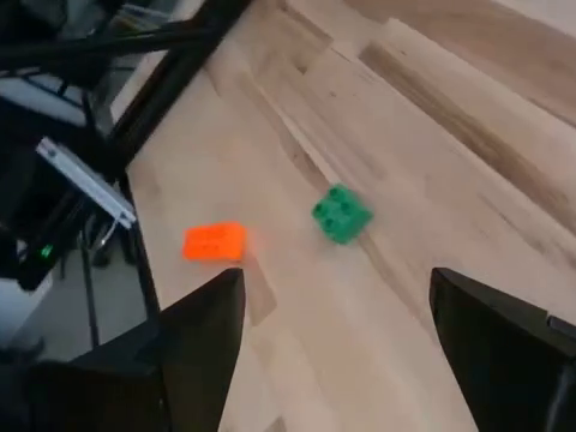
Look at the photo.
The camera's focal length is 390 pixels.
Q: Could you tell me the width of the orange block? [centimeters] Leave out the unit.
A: 3.1
